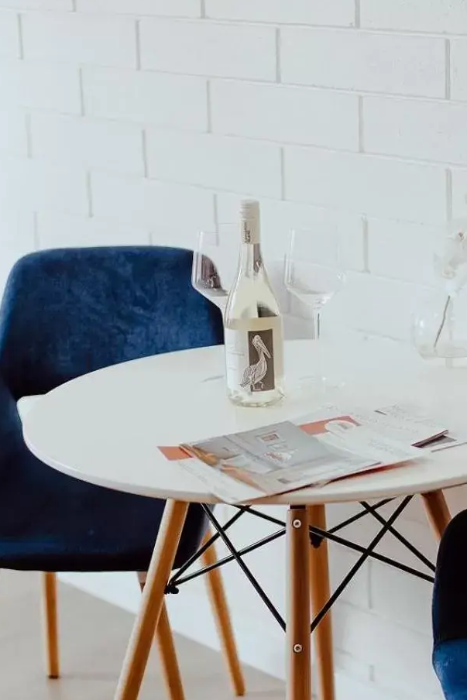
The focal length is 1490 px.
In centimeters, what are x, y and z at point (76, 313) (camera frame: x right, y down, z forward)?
(-29, -7, 276)

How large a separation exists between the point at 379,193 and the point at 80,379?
0.59m

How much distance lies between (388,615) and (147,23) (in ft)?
3.95

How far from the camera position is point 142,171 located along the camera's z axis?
2974mm

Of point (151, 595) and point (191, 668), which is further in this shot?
point (191, 668)

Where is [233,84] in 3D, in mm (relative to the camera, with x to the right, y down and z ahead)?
(1, -481, 2722)

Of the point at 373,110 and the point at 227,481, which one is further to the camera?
the point at 373,110

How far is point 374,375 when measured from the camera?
2.30 meters

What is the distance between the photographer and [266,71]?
2.65m

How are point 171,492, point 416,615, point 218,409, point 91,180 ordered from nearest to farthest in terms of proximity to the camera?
point 171,492 → point 218,409 → point 416,615 → point 91,180

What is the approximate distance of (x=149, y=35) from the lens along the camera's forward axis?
2879 millimetres

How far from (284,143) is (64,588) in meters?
1.22

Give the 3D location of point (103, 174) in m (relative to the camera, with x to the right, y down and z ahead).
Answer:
(-0.26, -0.36, 3.07)

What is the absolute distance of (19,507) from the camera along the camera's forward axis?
2.45m

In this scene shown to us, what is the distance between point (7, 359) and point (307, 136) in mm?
681

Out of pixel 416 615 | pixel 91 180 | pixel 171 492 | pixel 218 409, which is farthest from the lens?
pixel 91 180

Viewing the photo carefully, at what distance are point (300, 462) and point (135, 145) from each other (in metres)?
1.25

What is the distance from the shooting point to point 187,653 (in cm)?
298

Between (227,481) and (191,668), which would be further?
(191,668)

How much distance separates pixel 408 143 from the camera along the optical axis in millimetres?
2423

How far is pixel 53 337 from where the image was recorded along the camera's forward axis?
276 cm

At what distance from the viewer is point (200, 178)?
112 inches

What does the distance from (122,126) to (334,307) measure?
66cm
